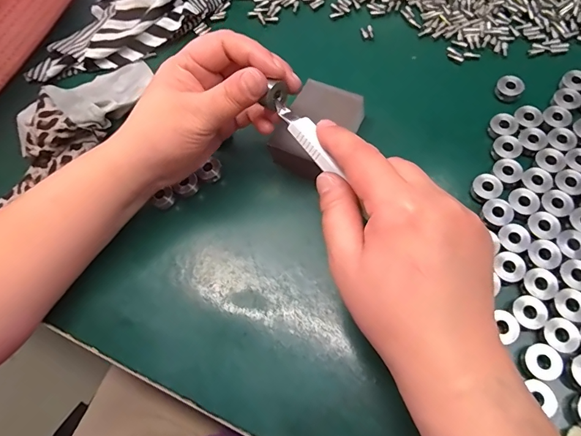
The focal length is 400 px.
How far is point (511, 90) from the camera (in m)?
0.316
